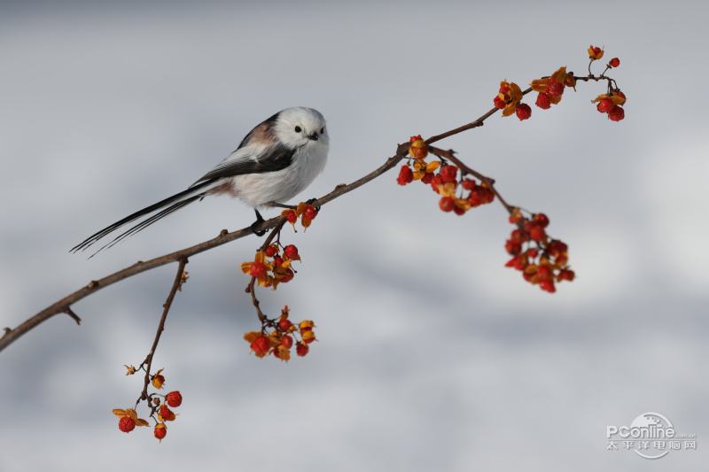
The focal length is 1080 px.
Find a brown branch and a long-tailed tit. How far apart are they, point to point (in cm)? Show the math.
Brown branch: at (160, 328), depth ≈ 42.1 cm
Long-tailed tit: at (248, 171), depth ≈ 54.7 cm
Offset across the image ≈ 7.2 cm
Depth offset = 54.7 − 42.1 = 12.6 cm
Total distance = √(offset across the image² + depth offset²) = √(7.2² + 12.6²) = 14.5 cm
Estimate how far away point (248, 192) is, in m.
0.55
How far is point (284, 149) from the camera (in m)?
0.55
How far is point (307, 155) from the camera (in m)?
0.55
